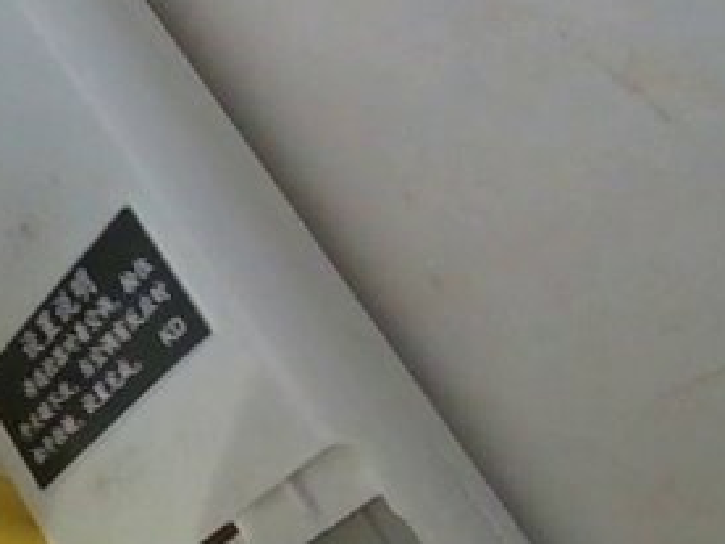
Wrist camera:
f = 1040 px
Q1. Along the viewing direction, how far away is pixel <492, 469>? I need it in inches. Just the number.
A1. 4.5

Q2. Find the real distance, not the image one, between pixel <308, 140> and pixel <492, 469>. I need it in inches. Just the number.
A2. 1.7

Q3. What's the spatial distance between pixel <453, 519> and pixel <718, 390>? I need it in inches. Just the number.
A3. 1.1

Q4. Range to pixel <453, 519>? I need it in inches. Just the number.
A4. 4.0

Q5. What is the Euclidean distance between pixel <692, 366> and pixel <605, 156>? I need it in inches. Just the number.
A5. 0.8

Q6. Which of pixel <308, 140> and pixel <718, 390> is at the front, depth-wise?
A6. pixel <718, 390>

